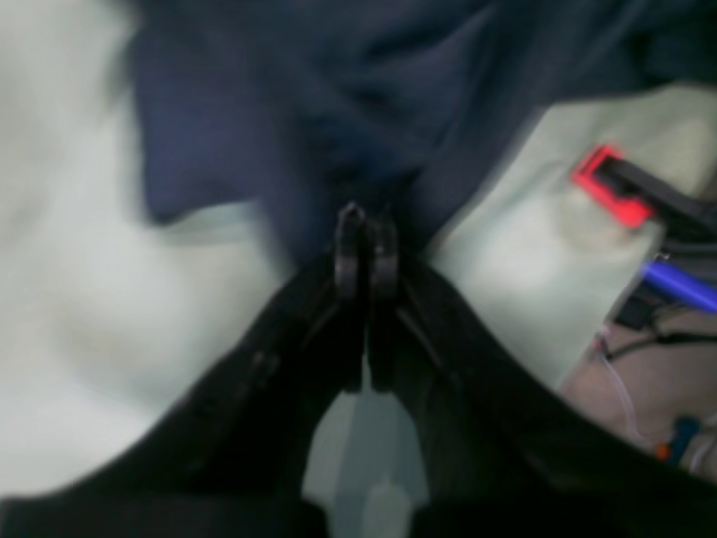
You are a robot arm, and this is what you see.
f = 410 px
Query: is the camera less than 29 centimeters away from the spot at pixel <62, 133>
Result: Yes
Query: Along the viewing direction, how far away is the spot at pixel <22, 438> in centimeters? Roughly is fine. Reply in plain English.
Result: The spot at pixel <22, 438> lies at roughly 16 centimeters from the camera.
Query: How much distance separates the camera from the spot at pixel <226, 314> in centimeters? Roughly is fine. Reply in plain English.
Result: Relative to the camera, the spot at pixel <226, 314> sits at a depth of 16 centimeters.
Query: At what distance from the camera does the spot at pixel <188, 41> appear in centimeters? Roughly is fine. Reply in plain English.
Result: The distance from the camera to the spot at pixel <188, 41> is 14 centimeters.
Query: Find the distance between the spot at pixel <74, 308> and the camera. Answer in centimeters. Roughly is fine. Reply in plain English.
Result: The spot at pixel <74, 308> appears at a camera distance of 15 centimeters.
